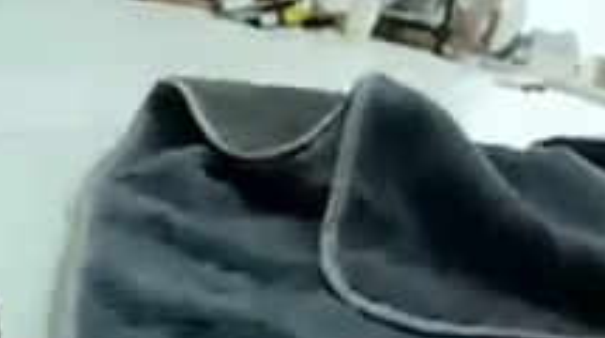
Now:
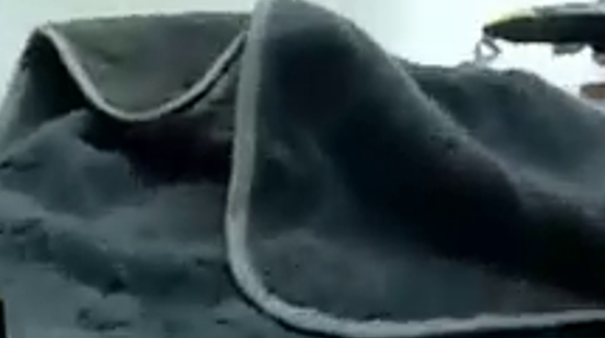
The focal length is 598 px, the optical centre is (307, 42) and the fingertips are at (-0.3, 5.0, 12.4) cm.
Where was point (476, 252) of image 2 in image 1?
[520, 288]
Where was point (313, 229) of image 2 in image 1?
[390, 251]
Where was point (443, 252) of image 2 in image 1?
[493, 283]
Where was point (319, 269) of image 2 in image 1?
[393, 278]
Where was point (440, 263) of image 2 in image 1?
[490, 290]
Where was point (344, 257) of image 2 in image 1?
[414, 274]
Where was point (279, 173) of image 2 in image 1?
[366, 208]
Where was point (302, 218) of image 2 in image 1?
[382, 243]
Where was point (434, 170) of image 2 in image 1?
[490, 218]
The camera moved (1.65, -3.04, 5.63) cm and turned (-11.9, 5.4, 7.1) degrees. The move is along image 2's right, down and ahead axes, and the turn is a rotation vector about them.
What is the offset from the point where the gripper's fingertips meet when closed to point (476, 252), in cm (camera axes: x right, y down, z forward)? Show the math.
Same point in image 1: (520, 288)
Lens distortion: too large to triangulate
Estimated depth ≈ 19.6 cm
Right of the camera ≈ 6.0 cm
Down from the camera ≈ 7.4 cm
From the fingertips = (right, down, depth) - fingertips = (6.0, 7.4, 19.6) - (-0.3, 5.0, 12.4) = (6.3, 2.4, 7.2) cm
Between the fingers? no
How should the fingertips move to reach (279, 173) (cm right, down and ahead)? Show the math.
Same point in image 1: (366, 208)
Lens distortion: small
Without the rotation = (366, 208) rotated by (11.9, -5.4, -7.1) degrees = (320, 75)
Shift in y = 75 - 173 = -98 px
Pixels from centre = 75 - 42 = 33 px
Depth = (focal length × move down - pixels from centre × move ahead) / shift = (598 × (-3.04) - 33 × 5.63) / (-98) = (-1817.92 - 185.79) / (-98) = -2003.71 / (-98) = 20.4 cm
Right of the camera = (x - centre x) × depth / focal length = (279 - 307) × 20.4 / 598 = -1.0 cm
Down from the camera = (y - centre y) × depth / focal length = (173 - 42) × 20.4 / 598 = 4.5 cm
From the fingertips = (right, down, depth) - fingertips = (-1.0, 4.5, 20.4) - (-0.3, 5.0, 12.4) = (-0.7, -0.5, 8.0) cm
Between the fingers? no
